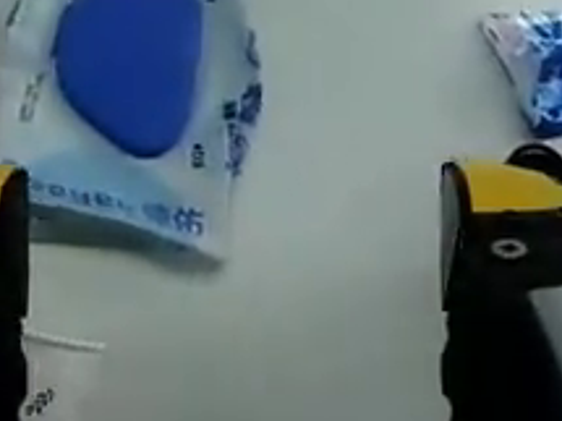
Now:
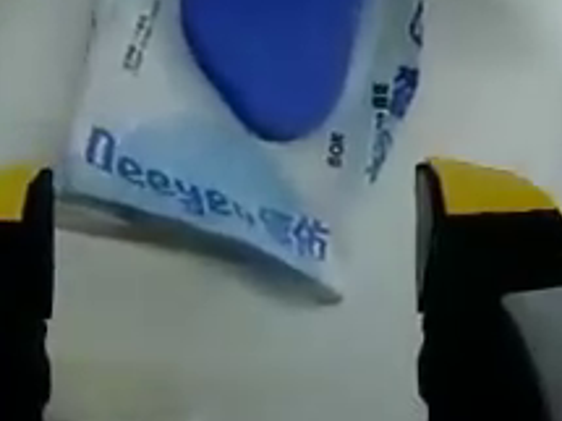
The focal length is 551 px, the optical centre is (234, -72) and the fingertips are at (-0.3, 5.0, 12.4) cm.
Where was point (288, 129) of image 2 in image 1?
[156, 147]
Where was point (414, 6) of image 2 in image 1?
[247, 37]
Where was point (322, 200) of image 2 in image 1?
[193, 193]
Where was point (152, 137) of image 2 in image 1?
[50, 164]
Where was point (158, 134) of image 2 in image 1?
[54, 162]
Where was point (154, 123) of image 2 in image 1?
[50, 155]
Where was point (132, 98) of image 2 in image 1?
[30, 140]
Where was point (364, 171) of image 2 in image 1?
[225, 168]
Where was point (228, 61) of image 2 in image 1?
[101, 107]
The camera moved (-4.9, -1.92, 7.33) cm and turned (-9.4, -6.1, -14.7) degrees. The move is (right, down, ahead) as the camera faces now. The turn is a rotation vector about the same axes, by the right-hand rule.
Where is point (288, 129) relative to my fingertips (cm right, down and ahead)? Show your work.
Same point in image 1: (156, 147)
Lens distortion: too large to triangulate
Estimated depth: about 18.3 cm
Right of the camera: about 1.9 cm
Down from the camera: about 7.0 cm
From the fingertips = (right, down, depth) - fingertips = (1.9, 7.0, 18.3) - (-0.3, 5.0, 12.4) = (2.2, 2.0, 5.9) cm
Between the fingers? no
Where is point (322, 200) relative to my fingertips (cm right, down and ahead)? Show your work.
Same point in image 1: (193, 193)
Lens distortion: large, but it has little effect on this depth
Without the rotation = (193, 193) rotated by (9.4, 6.1, 14.7) degrees = (202, 78)
Disparity in y = 78 - 200 = -122 px
Pixels from centre = 78 - (-72) = 150 px
Depth = (focal length * move down - pixels from centre * move ahead) / disparity = (551 * (-1.92) - 150 * 7.33) / (-122) = (-1057.92 - 1099.5) / (-122) = -2157.42 / (-122) = 17.7 cm
Right of the camera: about 3.1 cm
Down from the camera: about 9.6 cm
From the fingertips = (right, down, depth) - fingertips = (3.1, 9.6, 17.7) - (-0.3, 5.0, 12.4) = (3.4, 4.6, 5.3) cm
Between the fingers? no
